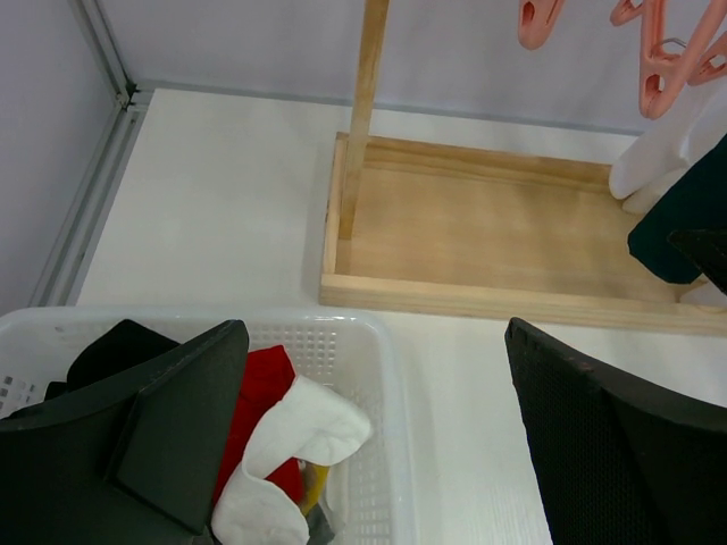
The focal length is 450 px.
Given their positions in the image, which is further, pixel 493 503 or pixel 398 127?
pixel 398 127

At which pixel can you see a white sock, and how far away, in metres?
(308,432), 0.370 metres

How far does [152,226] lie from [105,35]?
30.3cm

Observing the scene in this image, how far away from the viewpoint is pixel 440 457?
0.455m

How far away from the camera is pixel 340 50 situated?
655 millimetres

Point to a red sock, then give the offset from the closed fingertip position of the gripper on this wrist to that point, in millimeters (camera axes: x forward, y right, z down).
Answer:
(267, 392), offset (245, -92, 87)

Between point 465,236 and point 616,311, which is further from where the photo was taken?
point 465,236

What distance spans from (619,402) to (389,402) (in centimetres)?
30.9

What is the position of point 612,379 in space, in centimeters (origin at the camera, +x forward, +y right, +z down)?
(9.1, 5.0, 2.2)

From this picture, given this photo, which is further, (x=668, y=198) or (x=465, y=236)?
(x=465, y=236)

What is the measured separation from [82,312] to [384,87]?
0.543 m

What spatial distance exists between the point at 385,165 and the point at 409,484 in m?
0.428

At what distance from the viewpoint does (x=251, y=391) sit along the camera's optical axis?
392 mm

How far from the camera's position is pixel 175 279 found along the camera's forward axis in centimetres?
51.9

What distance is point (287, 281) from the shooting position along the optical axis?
1.760 feet

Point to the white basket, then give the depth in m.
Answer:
(386, 387), 0.380 m

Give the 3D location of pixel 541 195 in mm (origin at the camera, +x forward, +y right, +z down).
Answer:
(649, 252, -114)

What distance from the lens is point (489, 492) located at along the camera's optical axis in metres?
0.443

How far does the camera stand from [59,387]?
40.9 centimetres

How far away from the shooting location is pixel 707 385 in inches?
20.83
